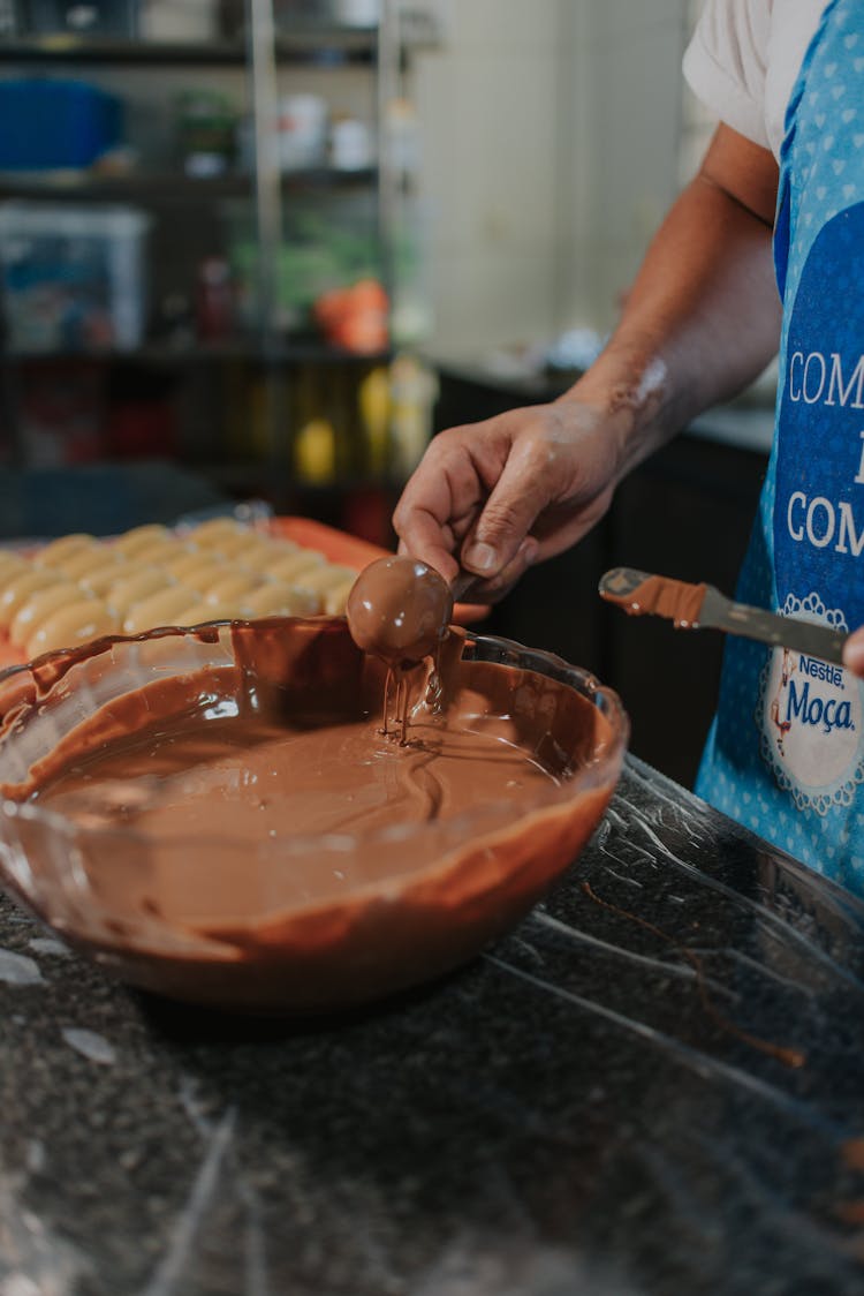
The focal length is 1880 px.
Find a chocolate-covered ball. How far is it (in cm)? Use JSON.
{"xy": [399, 609], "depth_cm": 96.4}
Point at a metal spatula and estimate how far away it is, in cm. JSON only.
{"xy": [715, 612], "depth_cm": 91.0}
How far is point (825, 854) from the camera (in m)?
1.07
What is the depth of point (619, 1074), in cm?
78.3
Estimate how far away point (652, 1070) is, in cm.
78.5
